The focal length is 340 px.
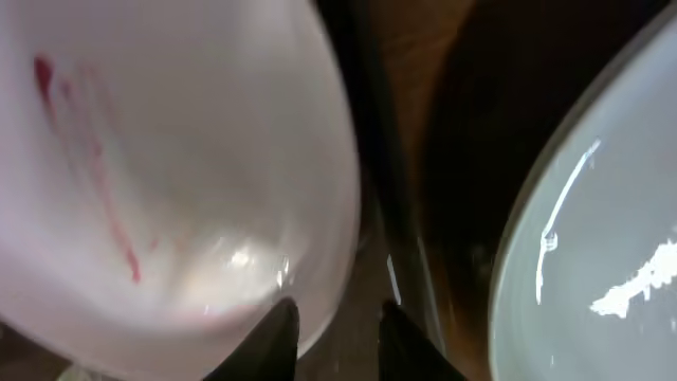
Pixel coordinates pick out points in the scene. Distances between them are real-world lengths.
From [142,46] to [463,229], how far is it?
0.110 metres

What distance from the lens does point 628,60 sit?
0.260ft

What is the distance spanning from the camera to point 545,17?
8.2 centimetres

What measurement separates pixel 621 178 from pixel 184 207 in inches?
5.16

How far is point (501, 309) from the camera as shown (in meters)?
0.102

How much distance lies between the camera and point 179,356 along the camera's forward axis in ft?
0.455

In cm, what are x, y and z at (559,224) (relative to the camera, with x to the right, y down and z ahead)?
(6.2, 1.0, 9.5)

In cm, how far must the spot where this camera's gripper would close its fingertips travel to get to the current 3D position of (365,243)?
2.7

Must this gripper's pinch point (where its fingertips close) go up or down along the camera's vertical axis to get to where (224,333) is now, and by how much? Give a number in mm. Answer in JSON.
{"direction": "down", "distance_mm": 22}

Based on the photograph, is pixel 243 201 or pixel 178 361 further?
pixel 178 361

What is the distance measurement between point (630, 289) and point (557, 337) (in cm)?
2.4

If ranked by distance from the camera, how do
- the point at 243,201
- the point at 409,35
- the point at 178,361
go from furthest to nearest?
the point at 178,361
the point at 243,201
the point at 409,35

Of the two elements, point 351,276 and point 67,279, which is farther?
point 67,279

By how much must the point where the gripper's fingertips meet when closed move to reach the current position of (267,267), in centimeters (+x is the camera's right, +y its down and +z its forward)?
(-2.4, -0.8, 2.6)

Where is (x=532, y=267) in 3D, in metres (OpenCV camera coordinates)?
(0.057, 0.023, 0.099)

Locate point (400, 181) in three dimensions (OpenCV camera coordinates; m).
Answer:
(0.020, -0.002, 0.104)

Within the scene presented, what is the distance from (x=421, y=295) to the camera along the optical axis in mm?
114

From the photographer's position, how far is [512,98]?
90 millimetres

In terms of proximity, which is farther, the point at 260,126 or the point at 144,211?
the point at 144,211

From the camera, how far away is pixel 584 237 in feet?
0.307

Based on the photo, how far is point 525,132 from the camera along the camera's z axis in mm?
91

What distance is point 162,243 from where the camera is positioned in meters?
0.128

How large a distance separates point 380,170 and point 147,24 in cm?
7.9

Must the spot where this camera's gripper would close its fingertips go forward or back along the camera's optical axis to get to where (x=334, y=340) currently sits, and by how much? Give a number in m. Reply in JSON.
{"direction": "forward", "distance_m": 0.037}

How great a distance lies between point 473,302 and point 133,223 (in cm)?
12.4

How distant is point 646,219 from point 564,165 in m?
0.025

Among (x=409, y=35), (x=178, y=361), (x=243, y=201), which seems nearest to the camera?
(x=409, y=35)
